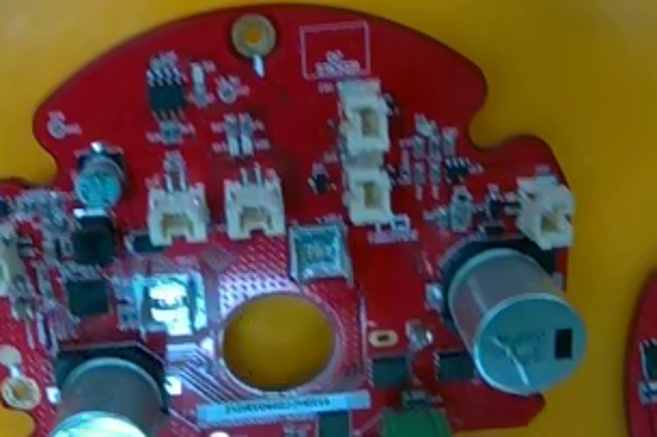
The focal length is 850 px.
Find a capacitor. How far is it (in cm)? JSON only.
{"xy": [511, 321], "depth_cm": 11.5}
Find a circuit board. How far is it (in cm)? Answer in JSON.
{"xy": [207, 168], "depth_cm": 12.5}
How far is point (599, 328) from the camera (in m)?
0.143
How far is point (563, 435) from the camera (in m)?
0.146
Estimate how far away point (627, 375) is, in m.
0.143
